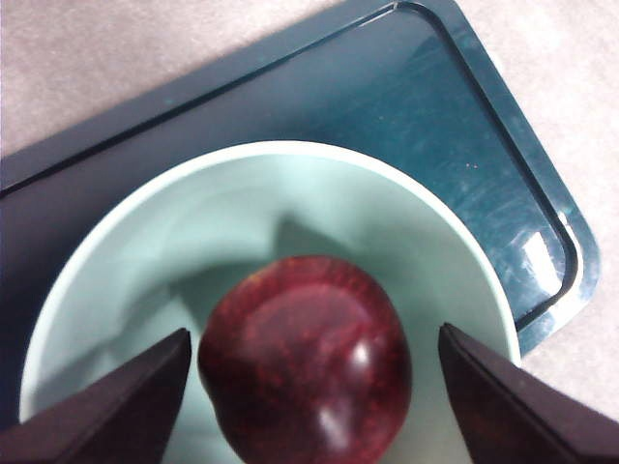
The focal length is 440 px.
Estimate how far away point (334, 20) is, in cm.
18.7
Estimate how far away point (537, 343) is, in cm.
18.5
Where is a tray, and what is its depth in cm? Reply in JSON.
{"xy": [394, 82], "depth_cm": 19.0}
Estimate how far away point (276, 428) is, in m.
0.105
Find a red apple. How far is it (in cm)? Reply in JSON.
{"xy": [304, 358], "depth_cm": 10.5}
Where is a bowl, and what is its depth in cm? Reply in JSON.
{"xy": [237, 208], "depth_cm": 14.0}
